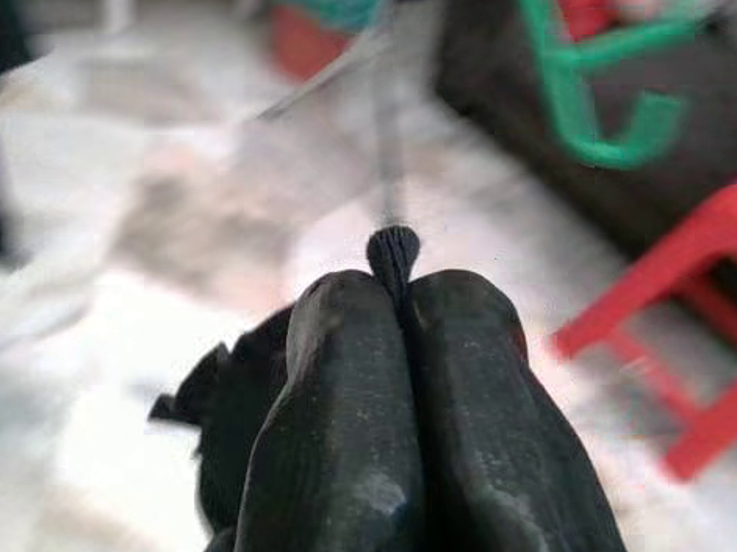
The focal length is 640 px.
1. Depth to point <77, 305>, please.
Maybe 99 centimetres.
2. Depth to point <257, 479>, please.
Maybe 6 centimetres.
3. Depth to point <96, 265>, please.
Maybe 106 centimetres.
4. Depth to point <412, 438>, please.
Maybe 6 centimetres.
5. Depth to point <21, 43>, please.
Maybe 51 centimetres.
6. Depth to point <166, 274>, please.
Maybe 109 centimetres.
